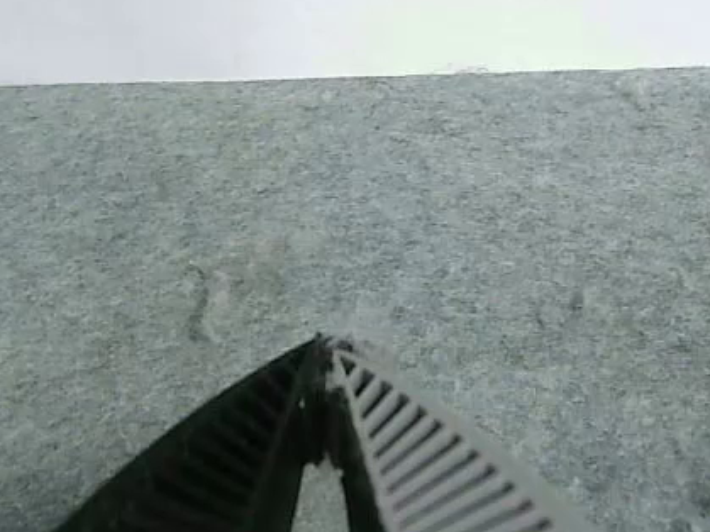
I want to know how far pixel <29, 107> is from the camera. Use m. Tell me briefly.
0.449 meters.

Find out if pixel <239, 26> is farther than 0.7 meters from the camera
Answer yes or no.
no

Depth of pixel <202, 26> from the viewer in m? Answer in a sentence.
It's 0.441 meters away.

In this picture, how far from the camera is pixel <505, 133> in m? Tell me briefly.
Maybe 0.394 meters.

